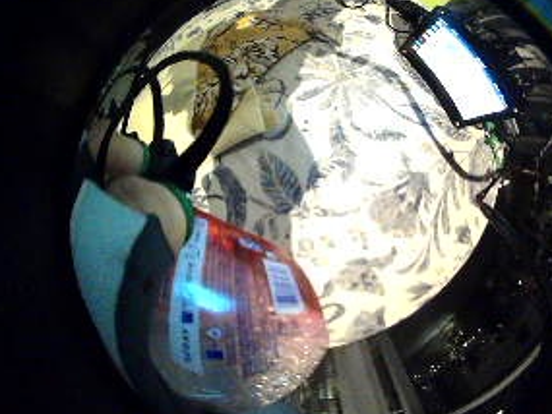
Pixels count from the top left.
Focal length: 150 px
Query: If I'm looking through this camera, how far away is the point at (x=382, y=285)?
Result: It's 14.6 centimeters away.
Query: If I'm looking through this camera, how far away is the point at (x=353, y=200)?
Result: It's 13.6 centimeters away.
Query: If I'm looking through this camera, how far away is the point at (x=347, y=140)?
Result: It's 12.6 centimeters away.
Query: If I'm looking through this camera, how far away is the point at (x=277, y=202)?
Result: It's 15.7 centimeters away.
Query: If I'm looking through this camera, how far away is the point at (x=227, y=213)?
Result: It's 17.3 centimeters away.
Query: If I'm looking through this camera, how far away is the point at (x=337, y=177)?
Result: It's 13.6 centimeters away.
